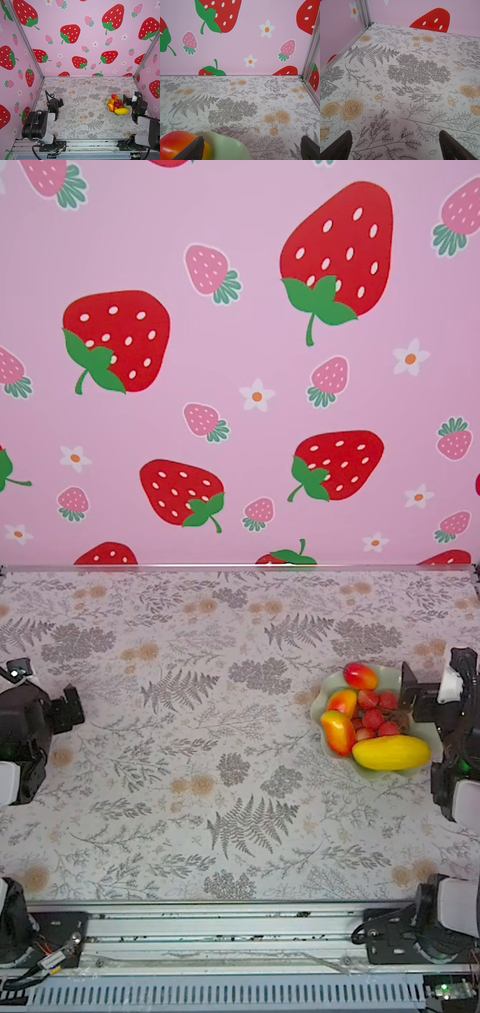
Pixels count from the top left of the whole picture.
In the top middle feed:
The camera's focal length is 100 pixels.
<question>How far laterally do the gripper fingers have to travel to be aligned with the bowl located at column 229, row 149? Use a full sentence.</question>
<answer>The off-center distance of the bowl located at column 229, row 149 from the gripper centerline is 0.040 m left.</answer>
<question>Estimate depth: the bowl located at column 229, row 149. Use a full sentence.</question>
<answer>The bowl located at column 229, row 149 lies at roughly 0.179 m from the camera.</answer>
